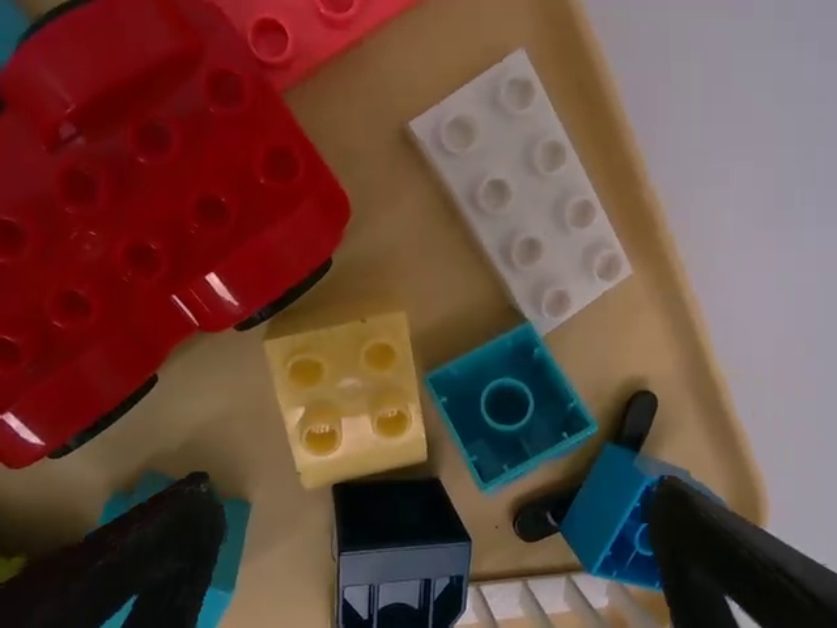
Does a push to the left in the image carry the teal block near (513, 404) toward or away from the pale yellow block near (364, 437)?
toward
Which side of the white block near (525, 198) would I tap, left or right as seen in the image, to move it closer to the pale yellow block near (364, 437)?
right
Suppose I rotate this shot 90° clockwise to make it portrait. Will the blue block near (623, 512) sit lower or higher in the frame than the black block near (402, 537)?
lower
